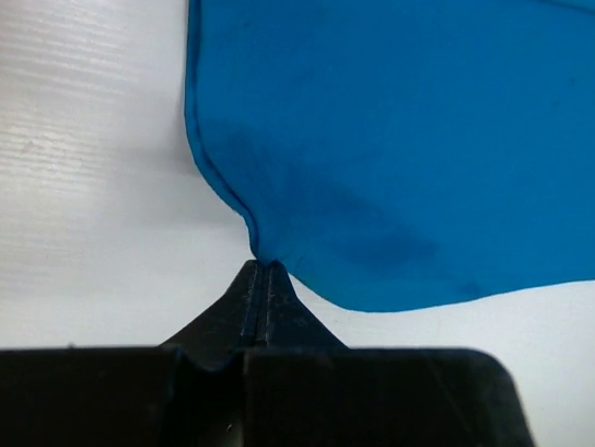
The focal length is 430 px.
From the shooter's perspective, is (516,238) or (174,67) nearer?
(174,67)

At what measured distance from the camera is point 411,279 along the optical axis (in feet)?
0.820

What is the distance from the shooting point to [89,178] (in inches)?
7.12

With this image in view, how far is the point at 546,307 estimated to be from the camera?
295mm

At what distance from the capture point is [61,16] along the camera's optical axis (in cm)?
15.3

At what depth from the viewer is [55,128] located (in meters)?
0.169

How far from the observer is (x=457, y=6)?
7.27 inches

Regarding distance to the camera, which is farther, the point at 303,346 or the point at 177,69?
the point at 177,69

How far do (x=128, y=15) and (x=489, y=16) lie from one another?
0.153 metres

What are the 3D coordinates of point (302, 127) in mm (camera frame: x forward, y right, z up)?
(191, 2, 43)

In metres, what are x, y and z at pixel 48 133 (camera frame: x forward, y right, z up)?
(0.169, -0.101, 0.037)

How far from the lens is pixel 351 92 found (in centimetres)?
19.0

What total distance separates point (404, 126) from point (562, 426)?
0.333 meters

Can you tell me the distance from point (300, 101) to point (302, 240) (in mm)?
69

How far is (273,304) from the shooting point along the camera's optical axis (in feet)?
0.331

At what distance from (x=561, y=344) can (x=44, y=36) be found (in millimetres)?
369

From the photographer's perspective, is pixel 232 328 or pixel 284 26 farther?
pixel 284 26

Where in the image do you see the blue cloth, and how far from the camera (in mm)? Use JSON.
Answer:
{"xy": [410, 129], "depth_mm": 205}
